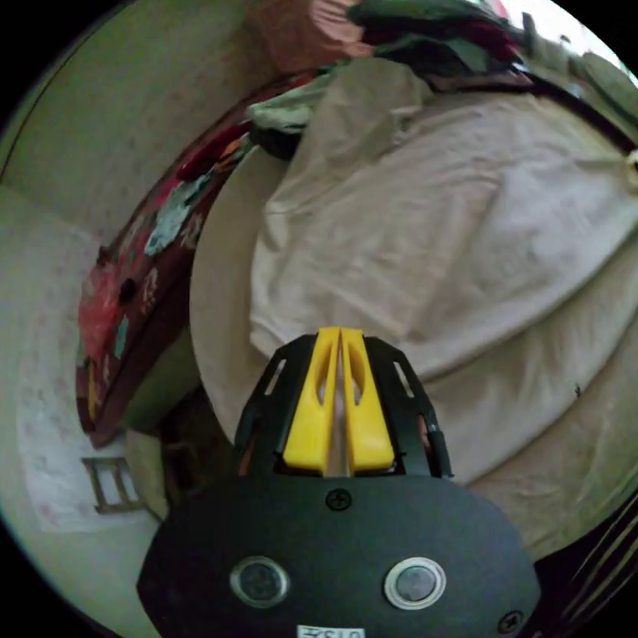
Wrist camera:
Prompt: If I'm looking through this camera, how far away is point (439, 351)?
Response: About 14.0 cm.

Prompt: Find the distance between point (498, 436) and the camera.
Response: Around 10.9 cm.

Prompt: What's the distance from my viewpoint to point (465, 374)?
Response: 13.5 cm, roughly.

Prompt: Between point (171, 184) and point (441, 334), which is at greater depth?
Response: Point (171, 184) is farther.

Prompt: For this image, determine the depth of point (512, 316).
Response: The depth is 11.5 cm.

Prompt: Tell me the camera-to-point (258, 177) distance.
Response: Depth: 35.0 cm.

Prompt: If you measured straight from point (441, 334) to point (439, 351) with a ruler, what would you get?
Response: It comes to 1.4 cm.

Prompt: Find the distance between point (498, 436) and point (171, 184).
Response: Best guess: 142.9 cm.

